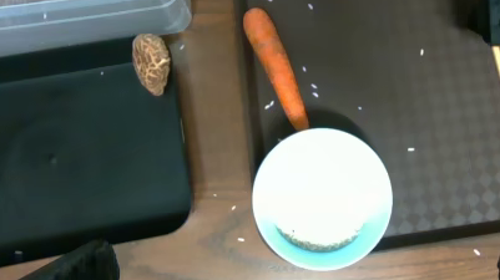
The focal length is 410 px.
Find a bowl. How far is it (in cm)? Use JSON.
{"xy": [323, 172], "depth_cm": 37.9}
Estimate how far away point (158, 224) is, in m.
0.38
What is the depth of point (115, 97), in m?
0.40
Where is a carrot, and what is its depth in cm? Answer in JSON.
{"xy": [259, 26], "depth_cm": 39.9}
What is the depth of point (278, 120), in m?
0.40
